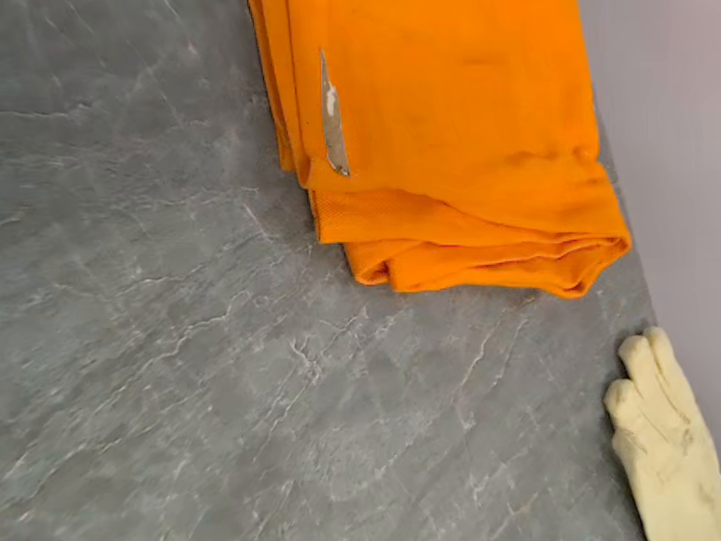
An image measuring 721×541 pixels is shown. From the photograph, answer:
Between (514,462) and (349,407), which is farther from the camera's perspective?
(514,462)

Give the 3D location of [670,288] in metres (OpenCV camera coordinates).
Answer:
(0.300, 0.017, 0.577)

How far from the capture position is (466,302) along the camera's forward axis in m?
0.40

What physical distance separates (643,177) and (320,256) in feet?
1.26

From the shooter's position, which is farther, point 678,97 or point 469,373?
point 678,97

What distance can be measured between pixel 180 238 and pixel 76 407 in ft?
0.26

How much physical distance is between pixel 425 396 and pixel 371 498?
0.07 meters

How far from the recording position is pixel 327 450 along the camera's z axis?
0.31 m

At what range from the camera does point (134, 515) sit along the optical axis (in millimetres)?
252

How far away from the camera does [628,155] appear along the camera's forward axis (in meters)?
0.58

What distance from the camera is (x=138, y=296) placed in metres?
0.27

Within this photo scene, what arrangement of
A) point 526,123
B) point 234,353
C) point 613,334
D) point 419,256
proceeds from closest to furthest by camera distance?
point 234,353, point 419,256, point 526,123, point 613,334

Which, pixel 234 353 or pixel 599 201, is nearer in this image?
pixel 234 353

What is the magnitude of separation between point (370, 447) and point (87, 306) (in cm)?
15.6

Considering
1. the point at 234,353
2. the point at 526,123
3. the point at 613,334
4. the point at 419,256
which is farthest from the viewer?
the point at 613,334

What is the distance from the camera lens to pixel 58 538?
0.772ft

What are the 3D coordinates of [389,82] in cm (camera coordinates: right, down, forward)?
(1.7, -9.8, 34.8)

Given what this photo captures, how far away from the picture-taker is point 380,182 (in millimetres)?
323

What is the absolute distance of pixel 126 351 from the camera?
263 mm

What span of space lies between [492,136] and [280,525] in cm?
25.3

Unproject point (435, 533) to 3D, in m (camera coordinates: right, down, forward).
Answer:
(0.043, 0.139, 0.347)

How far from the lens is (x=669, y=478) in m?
0.47

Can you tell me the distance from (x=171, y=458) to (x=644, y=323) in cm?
44.2
